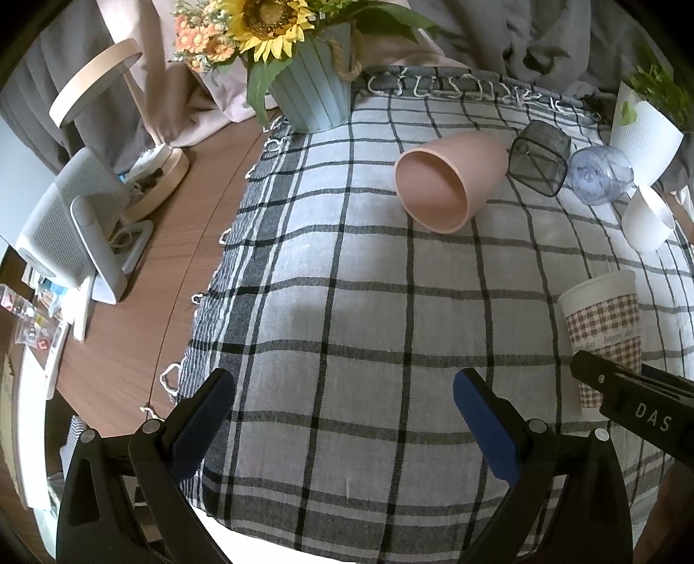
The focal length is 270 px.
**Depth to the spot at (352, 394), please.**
17.0 centimeters

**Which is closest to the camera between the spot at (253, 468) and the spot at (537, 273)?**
the spot at (253, 468)

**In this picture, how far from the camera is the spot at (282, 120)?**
35.1 centimeters

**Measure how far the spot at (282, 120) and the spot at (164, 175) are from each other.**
21.3 centimeters

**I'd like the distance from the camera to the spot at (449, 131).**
28.3 centimeters

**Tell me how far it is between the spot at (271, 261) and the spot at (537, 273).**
23.3 centimeters

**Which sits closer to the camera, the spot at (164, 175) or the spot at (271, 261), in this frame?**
the spot at (271, 261)

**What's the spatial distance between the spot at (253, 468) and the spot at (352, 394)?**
9.3 centimeters

